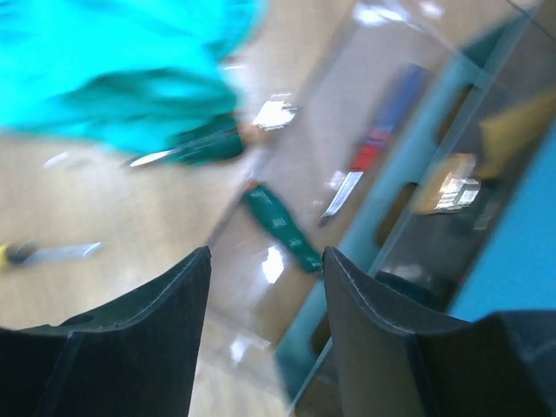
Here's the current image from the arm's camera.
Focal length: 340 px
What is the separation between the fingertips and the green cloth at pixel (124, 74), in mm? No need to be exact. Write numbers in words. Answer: one hundred sixty-two millimetres
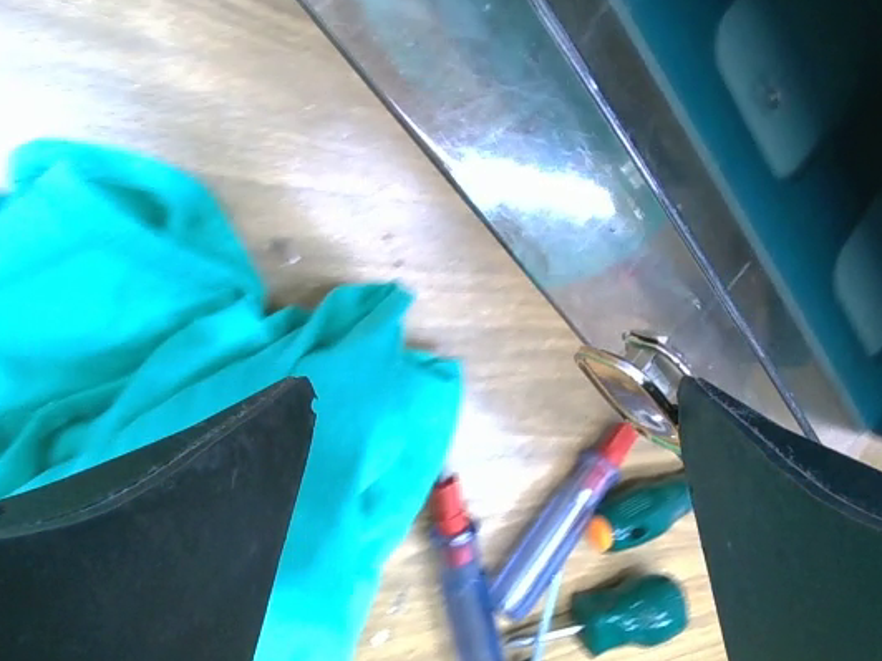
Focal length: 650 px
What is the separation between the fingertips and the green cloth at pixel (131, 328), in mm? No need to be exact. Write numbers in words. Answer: one hundred nine millimetres
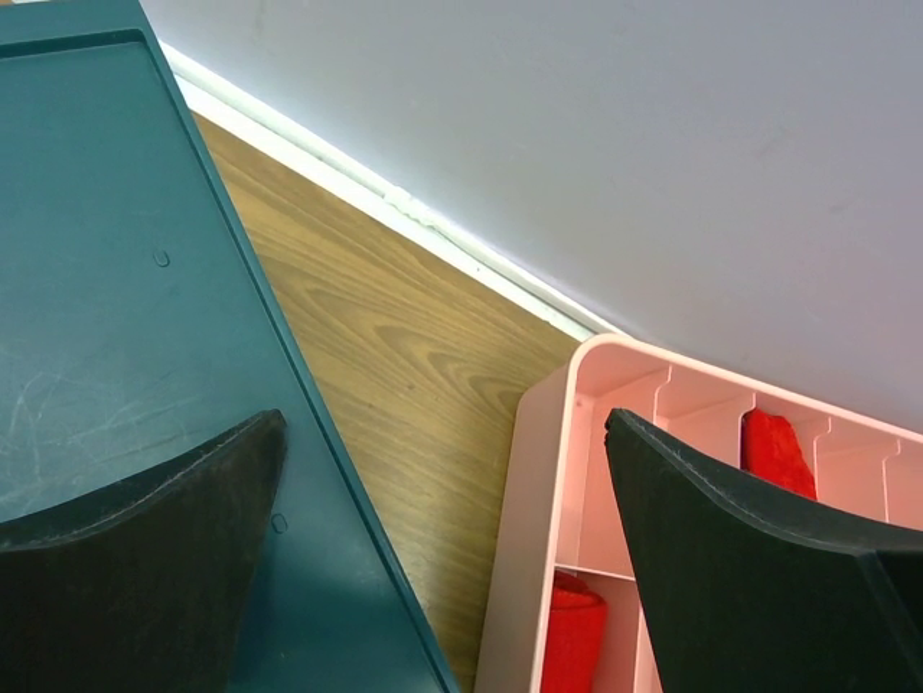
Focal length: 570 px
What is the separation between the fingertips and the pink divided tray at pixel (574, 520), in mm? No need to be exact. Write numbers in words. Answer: two hundred twenty-six millimetres
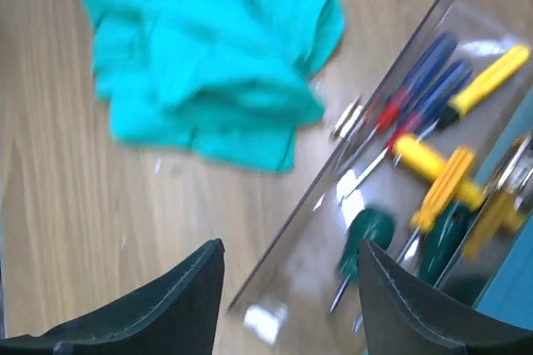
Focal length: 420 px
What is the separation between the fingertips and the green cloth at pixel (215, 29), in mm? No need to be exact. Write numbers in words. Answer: two hundred thirty-two millimetres
